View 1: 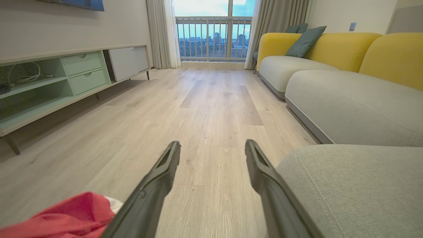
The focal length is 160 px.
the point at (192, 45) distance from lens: 3.77m
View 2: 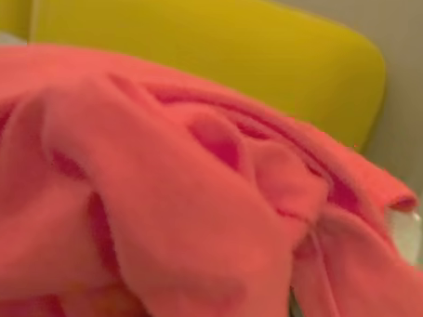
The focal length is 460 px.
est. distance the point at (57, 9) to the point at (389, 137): 1.12m
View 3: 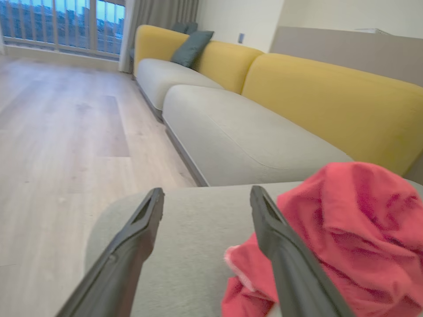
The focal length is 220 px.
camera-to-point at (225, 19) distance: 2.68m
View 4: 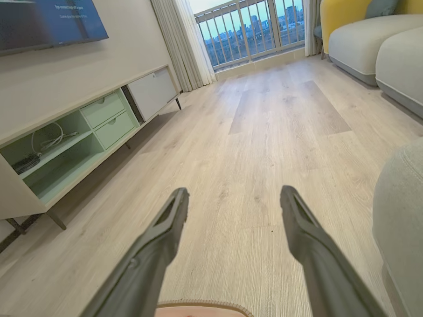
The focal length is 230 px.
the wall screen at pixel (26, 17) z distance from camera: 1.54m
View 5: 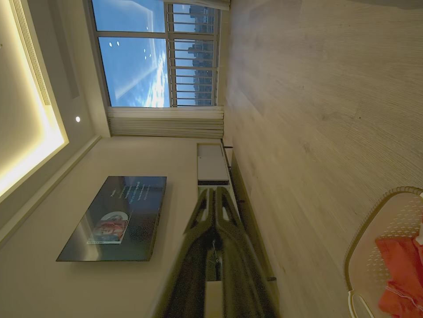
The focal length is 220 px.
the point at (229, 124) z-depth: 3.38m
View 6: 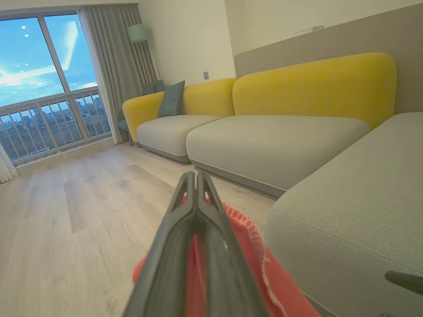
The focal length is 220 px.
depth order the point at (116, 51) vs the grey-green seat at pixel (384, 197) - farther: The point at (116, 51)
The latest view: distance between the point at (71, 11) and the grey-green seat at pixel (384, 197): 4.25m
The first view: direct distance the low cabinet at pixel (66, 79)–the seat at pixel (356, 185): 1.71m
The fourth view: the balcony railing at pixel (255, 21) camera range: 3.54m
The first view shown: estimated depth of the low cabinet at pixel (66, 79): 1.23m
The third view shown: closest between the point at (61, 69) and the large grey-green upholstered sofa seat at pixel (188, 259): The large grey-green upholstered sofa seat at pixel (188, 259)
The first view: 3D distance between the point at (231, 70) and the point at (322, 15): 1.75m
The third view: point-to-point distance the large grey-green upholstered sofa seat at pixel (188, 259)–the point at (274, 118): 1.02m
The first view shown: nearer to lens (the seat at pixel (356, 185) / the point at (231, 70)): The seat at pixel (356, 185)
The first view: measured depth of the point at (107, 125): 1.26m
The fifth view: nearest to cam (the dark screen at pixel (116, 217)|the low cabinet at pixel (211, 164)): The dark screen
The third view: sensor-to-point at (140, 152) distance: 1.28m
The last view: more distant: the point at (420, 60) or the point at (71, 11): The point at (71, 11)
